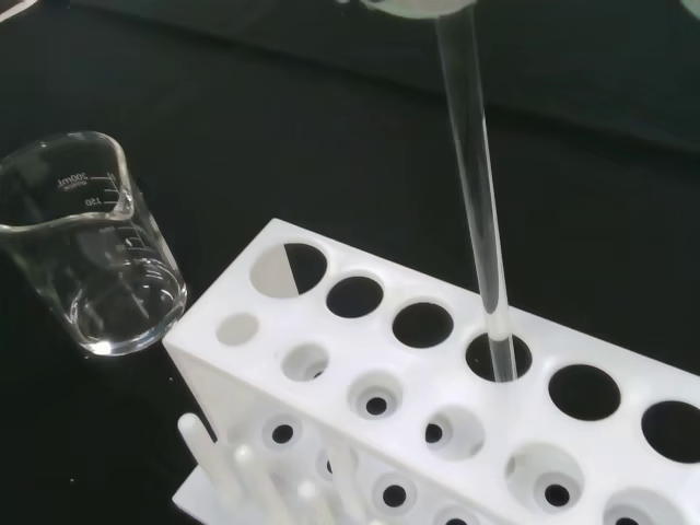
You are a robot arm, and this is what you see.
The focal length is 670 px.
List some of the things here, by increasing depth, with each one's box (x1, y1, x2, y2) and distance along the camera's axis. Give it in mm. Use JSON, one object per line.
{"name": "white test tube rack", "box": [164, 220, 700, 525], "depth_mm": 227}
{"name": "clear glass beaker", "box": [0, 131, 187, 355], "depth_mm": 285}

